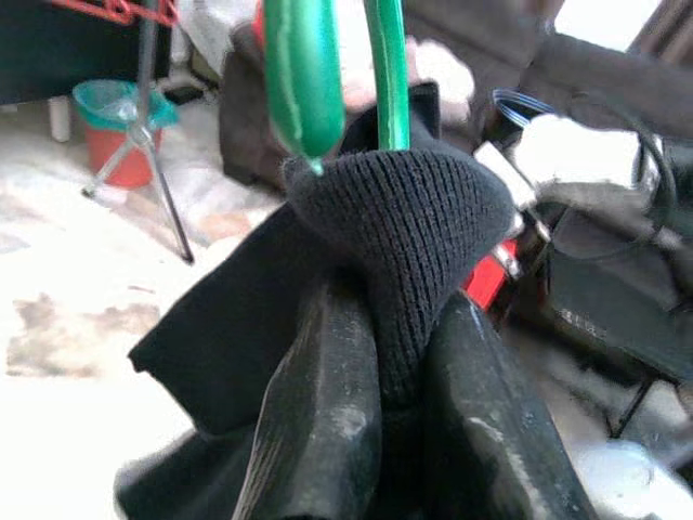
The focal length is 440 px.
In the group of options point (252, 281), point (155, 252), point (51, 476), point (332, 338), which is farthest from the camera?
point (155, 252)

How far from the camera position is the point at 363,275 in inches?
2.86

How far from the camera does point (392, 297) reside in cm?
6.6

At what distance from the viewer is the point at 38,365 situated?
2.957 ft

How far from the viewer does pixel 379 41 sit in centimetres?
7.6

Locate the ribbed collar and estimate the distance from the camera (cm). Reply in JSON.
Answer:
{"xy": [401, 216], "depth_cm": 6.5}

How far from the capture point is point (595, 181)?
0.360 m

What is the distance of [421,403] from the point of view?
0.065 m

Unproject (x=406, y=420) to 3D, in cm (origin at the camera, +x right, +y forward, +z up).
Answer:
(0.8, 6.6, -2.4)

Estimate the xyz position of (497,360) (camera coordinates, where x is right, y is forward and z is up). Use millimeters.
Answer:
(21, 61, -14)

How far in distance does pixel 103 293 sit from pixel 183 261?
0.232 metres

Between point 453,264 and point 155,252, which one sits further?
point 155,252

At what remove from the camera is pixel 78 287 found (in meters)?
1.053

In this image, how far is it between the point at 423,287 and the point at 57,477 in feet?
3.221

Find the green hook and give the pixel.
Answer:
(298, 76)

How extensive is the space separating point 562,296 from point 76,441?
106.9 cm

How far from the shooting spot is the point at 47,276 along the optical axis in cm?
104.3

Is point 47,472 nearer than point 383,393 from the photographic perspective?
No

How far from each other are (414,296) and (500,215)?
2.5cm
